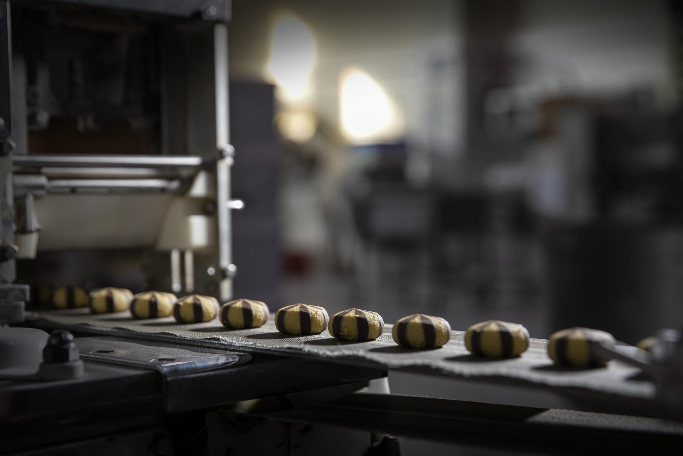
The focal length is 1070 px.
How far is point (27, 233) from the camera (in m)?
1.020
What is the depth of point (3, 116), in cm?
93.9
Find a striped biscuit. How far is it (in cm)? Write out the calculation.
Pixel: (578, 346)
Endpoints: (548, 349), (614, 345)
Span in the image = sqrt((614 - 548)^2 + (349 - 345)^2) = 66 px
Real span: about 4.7 cm
Distance from the camera = focal length * real span / span in the image = 1070 * 4.7 / 66 = 76.2 cm
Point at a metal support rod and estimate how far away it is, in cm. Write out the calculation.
Pixel: (222, 161)
Endpoints: (220, 24), (226, 299)
Span in the image = sqrt((226 - 220)^2 + (299 - 24)^2) = 275 px
Real span: about 30.4 cm
Distance from the camera = focal length * real span / span in the image = 1070 * 30.4 / 275 = 118.3 cm
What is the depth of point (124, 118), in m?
1.187
